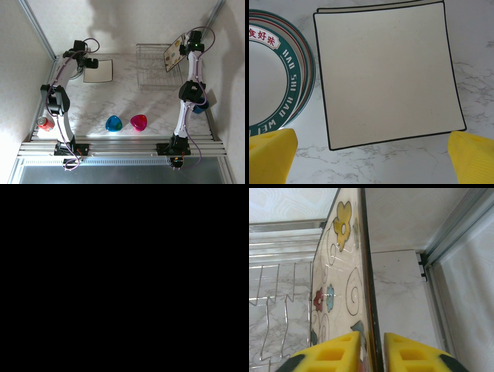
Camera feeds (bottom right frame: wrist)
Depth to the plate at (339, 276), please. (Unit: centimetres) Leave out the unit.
16.2
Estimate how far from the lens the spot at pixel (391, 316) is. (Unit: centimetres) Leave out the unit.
29.3
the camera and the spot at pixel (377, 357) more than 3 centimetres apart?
Yes.
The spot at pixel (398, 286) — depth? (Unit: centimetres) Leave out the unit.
31.3
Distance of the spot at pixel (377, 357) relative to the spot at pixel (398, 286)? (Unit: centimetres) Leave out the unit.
25.3
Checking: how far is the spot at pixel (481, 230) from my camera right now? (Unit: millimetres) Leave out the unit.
232
